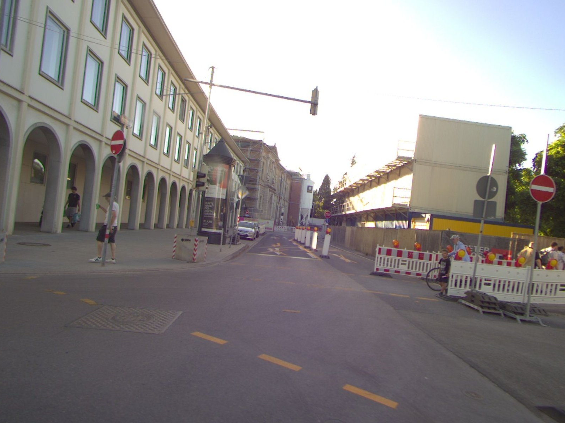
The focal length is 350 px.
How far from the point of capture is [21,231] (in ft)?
42.6

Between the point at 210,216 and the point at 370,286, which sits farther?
the point at 210,216

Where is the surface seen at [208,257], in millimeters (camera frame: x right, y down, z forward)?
(-2569, 1566, 12267)

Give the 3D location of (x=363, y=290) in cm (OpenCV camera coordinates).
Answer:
(206, 194, 872)

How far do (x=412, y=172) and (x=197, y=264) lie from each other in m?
15.3

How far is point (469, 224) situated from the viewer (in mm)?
18041

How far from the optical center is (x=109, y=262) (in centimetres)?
902

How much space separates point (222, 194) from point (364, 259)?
8.64 meters

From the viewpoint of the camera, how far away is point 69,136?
1404 centimetres

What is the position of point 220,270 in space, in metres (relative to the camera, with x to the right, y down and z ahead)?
(-1.70, 1.59, 9.77)

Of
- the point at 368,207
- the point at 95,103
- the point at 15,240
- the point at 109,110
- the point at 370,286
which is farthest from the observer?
the point at 368,207

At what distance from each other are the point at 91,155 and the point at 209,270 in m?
9.97

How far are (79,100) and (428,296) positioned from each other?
48.7 ft

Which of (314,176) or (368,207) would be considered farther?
(314,176)

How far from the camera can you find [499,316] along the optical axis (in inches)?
298

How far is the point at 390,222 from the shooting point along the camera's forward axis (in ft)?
79.5

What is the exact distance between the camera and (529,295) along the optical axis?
9011mm

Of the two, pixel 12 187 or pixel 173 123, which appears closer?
pixel 12 187

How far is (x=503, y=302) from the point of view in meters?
9.52

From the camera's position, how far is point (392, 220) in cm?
2375

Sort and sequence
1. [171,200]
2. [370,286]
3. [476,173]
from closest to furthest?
[370,286], [476,173], [171,200]

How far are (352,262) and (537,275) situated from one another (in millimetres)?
8468

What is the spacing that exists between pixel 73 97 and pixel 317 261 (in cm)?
1158
